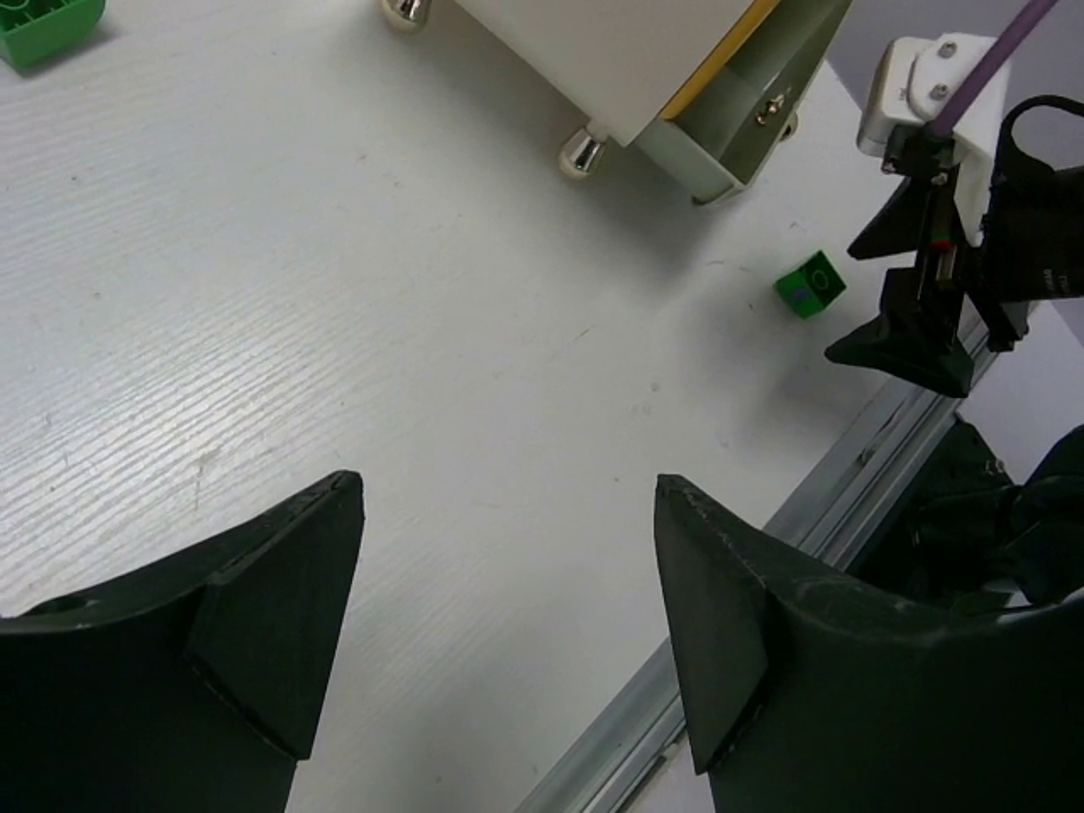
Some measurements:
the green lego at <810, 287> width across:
4 centimetres
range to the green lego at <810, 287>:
43 centimetres
